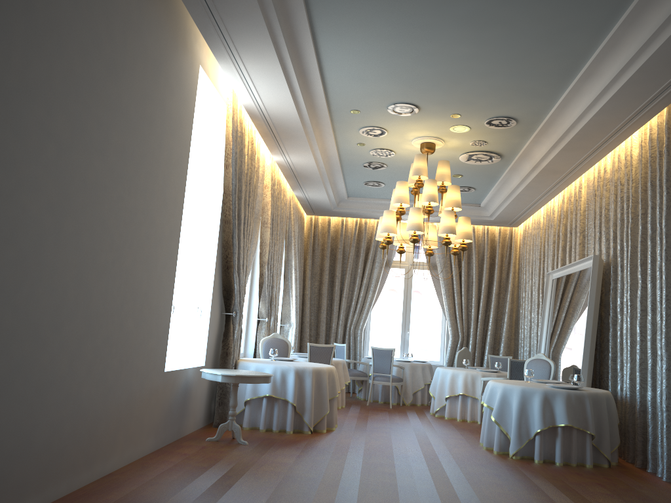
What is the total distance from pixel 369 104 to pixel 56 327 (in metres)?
5.12

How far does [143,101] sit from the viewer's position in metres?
4.95

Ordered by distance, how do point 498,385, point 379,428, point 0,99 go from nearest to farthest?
point 0,99 → point 498,385 → point 379,428

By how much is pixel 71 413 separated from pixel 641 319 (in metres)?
6.25

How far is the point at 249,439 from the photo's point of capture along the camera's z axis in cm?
668

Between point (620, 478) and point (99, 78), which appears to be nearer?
point (99, 78)

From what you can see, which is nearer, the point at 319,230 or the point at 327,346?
the point at 327,346

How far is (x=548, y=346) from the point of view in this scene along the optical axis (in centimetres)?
975

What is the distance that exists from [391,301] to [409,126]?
12468 millimetres

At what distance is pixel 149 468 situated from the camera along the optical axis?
5018 millimetres

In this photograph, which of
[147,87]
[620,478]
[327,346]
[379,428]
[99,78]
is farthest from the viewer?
[327,346]

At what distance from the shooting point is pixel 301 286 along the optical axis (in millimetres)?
13422

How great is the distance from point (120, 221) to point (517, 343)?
1065 cm

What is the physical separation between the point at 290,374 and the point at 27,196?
4584 mm

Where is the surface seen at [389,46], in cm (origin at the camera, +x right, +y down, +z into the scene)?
(57, -217, 615)

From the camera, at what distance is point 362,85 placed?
7147 mm

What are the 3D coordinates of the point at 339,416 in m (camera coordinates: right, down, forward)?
(0.07, 2.60, 9.14)

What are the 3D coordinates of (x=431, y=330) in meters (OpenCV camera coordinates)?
(3.32, 2.73, 20.08)

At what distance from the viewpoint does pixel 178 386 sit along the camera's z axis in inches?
248

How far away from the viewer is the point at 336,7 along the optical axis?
550cm

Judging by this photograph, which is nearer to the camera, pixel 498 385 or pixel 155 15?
pixel 155 15

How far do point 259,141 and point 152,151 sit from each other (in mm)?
3980

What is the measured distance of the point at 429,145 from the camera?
29.0ft
